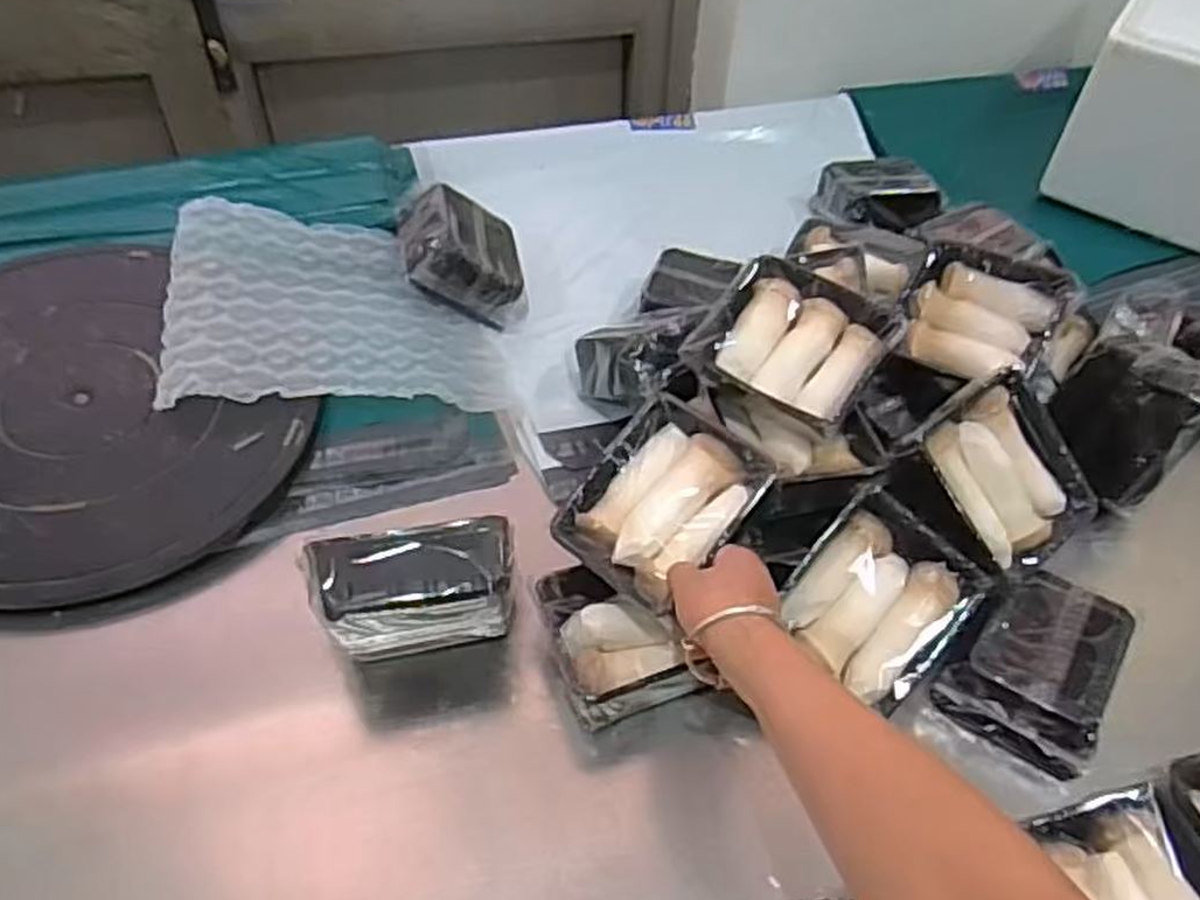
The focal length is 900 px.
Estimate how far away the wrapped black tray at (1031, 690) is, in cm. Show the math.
Endpoints: (1078, 586), (997, 749)
Actual span ≈ 14.0 cm
Apparent span = √((1078 − 997)² + (749 − 586)²) = 182 px
Depth = focal length × actual span ÷ apparent span = 900 × 14.0 ÷ 182 = 69.2 cm
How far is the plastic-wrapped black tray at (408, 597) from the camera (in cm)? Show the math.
Endpoints: (311, 605), (514, 576)
Actual span ≈ 15.1 cm
Apparent span = √((514 − 311)² + (605 − 576)²) = 205 px
Depth = focal length × actual span ÷ apparent span = 900 × 15.1 ÷ 205 = 66.3 cm
